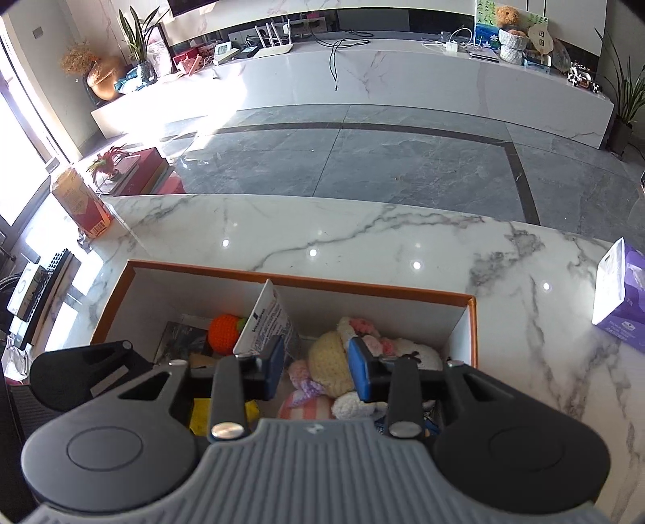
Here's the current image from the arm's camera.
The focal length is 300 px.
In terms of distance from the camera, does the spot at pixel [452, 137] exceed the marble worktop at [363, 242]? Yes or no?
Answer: yes
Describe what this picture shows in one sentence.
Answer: A dark two-armed gripper with blue-tipped jaws is held over an open box of soft toys and other small items on a white marble surface, with a tiled floor and a long marble ledge beyond.
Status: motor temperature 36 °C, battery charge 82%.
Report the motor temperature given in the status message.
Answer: The motor temperature is 36 °C.
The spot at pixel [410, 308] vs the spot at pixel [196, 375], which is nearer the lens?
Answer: the spot at pixel [196, 375]
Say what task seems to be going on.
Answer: The gripper seems to be reaching into the box to pick up or put down one of the items.
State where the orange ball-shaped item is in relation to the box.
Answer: The orange ball-shaped item is inside the open box, towards its left side.
